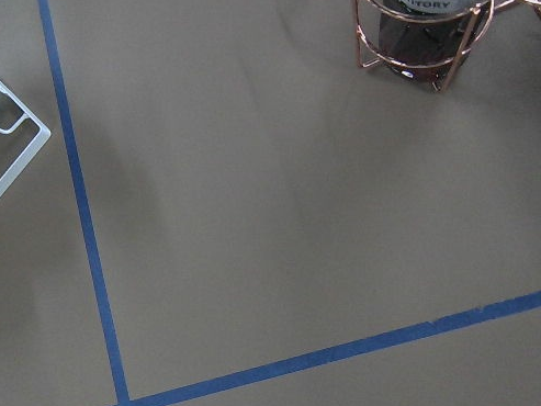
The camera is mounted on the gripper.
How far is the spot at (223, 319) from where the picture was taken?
38.1cm

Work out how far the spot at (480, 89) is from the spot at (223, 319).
25.1cm

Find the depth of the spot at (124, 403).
38.4cm

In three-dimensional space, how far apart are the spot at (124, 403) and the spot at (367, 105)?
29.1cm

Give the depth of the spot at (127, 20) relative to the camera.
44.2cm

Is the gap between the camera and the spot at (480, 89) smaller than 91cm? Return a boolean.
True

